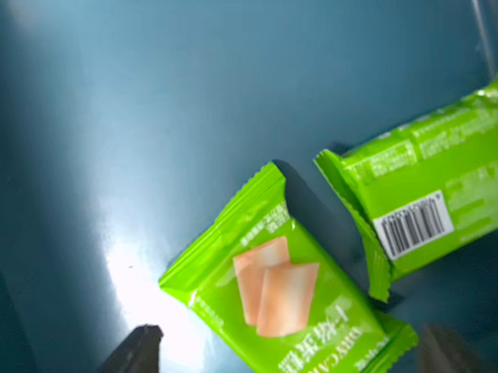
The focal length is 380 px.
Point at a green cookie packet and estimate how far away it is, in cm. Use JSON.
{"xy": [257, 277], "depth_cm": 13.4}
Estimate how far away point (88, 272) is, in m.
0.143
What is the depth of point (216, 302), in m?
0.131
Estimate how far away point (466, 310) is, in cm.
15.9
